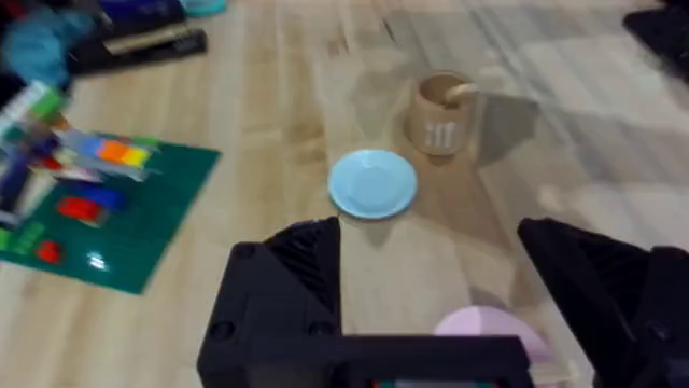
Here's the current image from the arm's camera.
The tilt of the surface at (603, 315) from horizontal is 88°.
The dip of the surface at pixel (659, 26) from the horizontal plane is 7°.
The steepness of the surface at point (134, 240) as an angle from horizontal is 2°.
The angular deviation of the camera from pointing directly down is 37°.
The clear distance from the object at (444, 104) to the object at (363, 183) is 20 millimeters.
